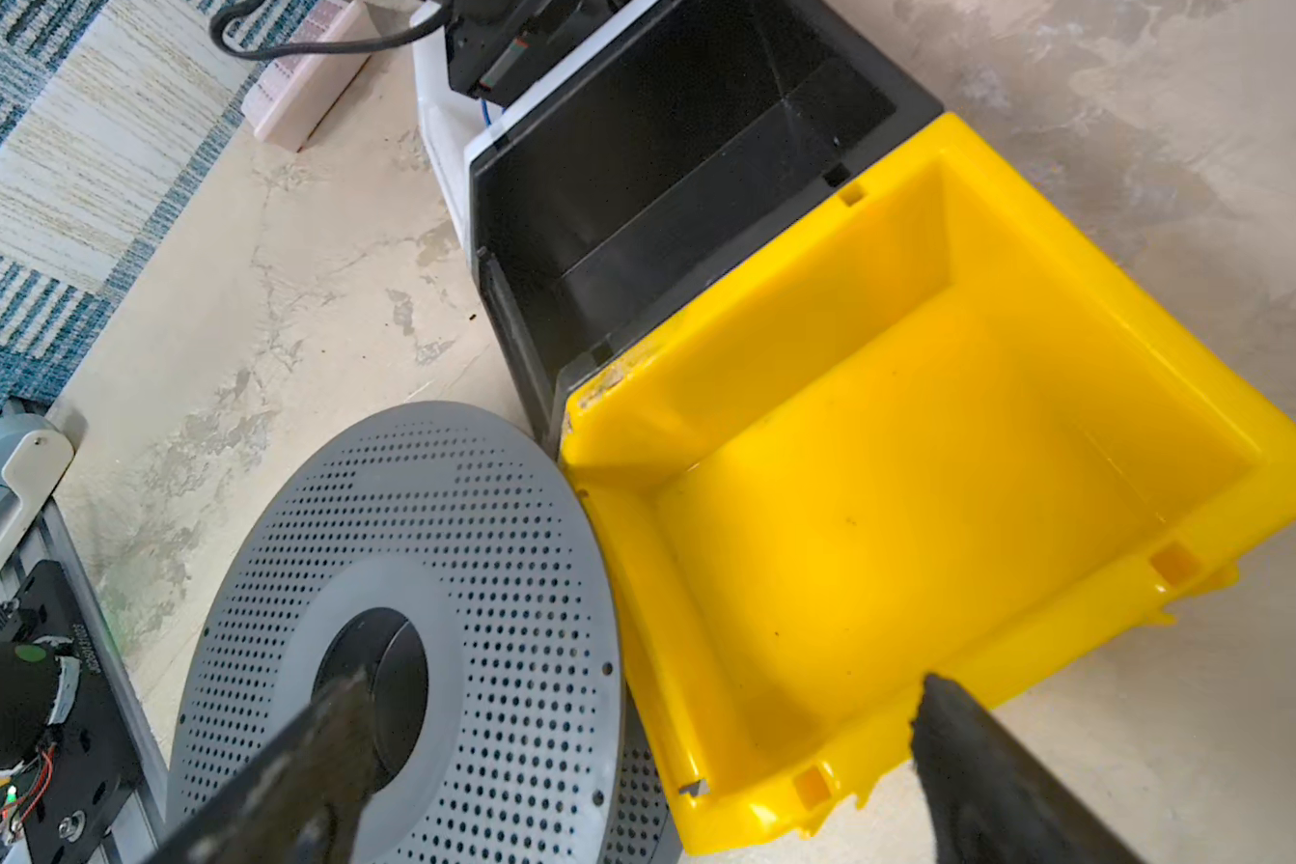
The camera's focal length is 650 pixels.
If the image is split into two equal columns numbered 0 and 1 from the left, which holds the dark grey perforated spool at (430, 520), column 0 or column 1?
column 0
Does the part of the yellow bin at (919, 460) fall inside the left half of the frame?
no
